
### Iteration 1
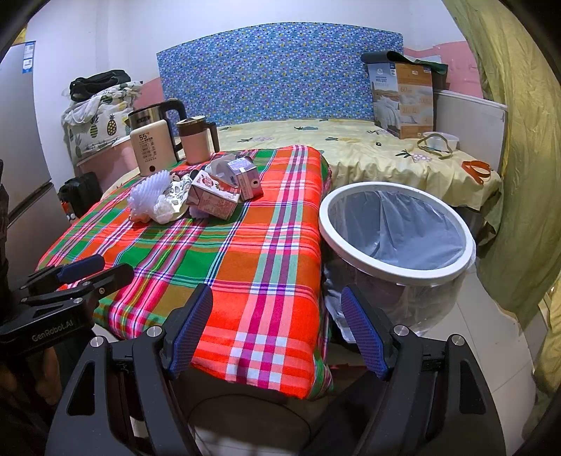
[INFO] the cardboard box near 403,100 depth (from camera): 0.928 m
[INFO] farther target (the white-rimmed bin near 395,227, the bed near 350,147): the bed
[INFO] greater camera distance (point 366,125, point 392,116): point 366,125

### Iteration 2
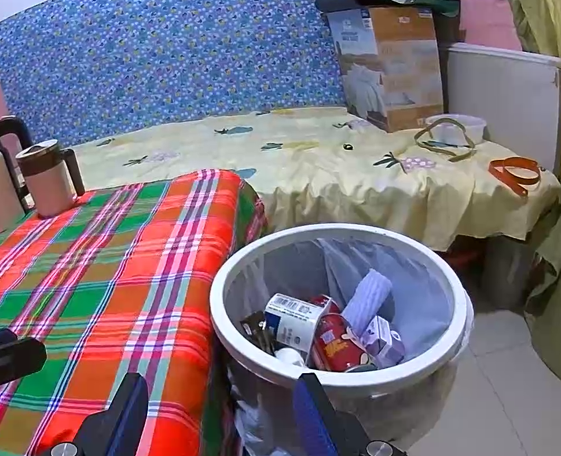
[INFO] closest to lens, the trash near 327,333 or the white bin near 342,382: the white bin
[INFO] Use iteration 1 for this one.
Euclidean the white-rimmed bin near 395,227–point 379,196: 0.071 m
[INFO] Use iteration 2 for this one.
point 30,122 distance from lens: 1.428 m
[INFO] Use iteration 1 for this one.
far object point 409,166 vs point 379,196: point 409,166
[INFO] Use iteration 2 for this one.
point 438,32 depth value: 1.231 m
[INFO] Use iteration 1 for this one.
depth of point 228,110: 1.451 m
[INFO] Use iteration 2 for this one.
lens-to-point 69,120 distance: 1.478 m
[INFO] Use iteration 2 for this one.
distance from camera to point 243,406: 0.284 m
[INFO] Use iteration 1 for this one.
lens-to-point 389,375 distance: 0.057 m
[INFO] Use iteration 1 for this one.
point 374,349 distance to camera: 0.070 m
